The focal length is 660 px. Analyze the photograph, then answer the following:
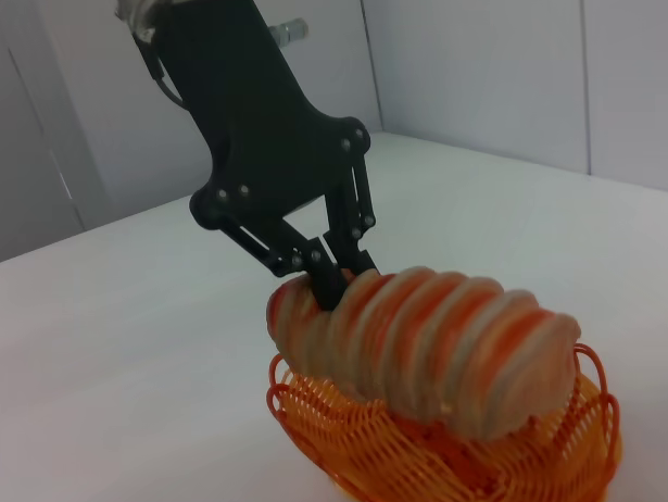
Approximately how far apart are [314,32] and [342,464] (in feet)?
2.296

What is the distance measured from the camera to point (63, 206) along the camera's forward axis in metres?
1.088

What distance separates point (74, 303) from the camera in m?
0.621

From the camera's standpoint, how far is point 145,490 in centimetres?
35.7

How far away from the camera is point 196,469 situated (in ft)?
1.191

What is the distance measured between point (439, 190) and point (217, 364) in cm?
32.8

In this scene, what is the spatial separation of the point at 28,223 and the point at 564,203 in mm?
854

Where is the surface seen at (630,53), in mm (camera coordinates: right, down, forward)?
(239, -159, 534)

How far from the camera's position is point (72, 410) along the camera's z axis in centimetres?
44.9

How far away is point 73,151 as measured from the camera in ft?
3.033

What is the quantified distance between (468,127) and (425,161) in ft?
0.207

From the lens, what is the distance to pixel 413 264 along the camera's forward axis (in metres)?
0.537

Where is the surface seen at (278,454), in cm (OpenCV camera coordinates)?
(-3.0, 11.1, 35.9)

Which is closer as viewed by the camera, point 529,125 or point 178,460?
point 178,460

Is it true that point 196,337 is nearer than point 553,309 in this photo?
No

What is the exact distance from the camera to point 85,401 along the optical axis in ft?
1.496

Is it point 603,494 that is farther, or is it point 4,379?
point 4,379
